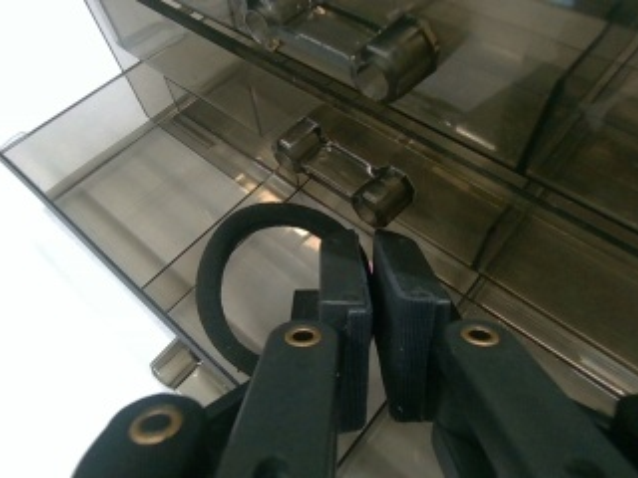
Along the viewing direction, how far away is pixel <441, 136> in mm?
80 mm

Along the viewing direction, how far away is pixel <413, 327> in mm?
74 mm

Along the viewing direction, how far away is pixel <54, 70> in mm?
216 mm

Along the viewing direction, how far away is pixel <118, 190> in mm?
168 mm

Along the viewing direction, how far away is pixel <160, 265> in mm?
149 mm

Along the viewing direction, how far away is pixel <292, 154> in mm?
103 mm

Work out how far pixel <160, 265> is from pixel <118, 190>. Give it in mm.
42 mm

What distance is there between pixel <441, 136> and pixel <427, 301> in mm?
31 mm

